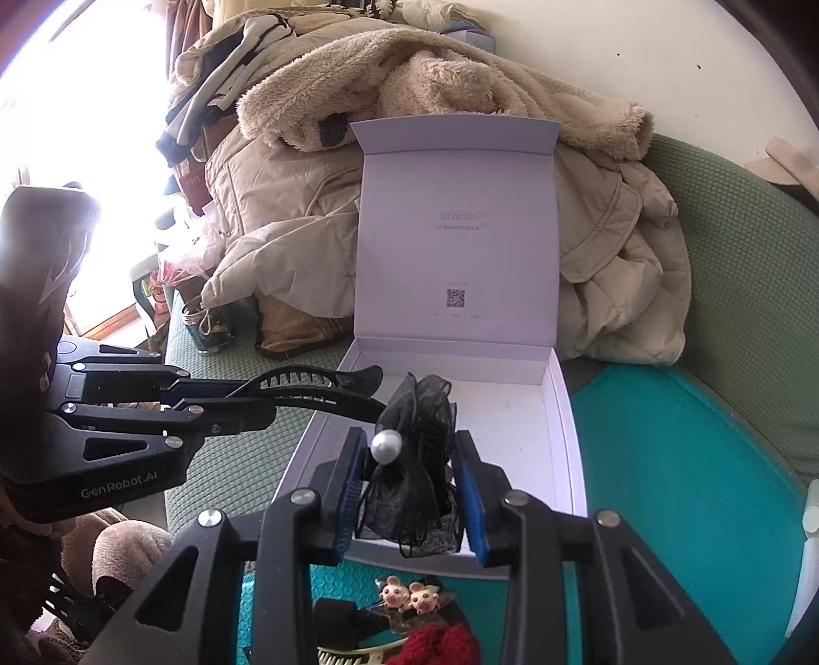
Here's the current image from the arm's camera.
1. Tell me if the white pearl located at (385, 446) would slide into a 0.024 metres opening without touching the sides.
Yes
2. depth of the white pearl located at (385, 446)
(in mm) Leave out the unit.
93
